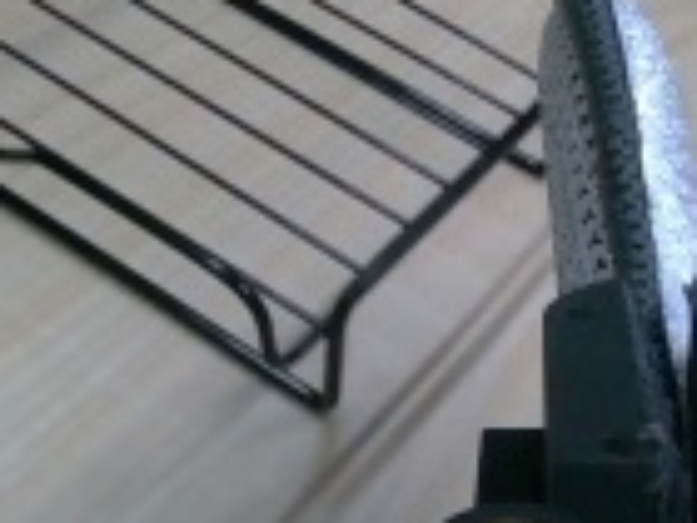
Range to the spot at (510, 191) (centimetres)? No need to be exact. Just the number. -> 32
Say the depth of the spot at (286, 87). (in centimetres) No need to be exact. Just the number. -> 33
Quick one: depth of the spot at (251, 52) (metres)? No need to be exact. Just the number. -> 0.35
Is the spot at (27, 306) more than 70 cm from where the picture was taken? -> No
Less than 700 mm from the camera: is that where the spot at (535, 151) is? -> Yes
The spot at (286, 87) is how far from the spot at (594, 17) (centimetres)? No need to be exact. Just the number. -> 18
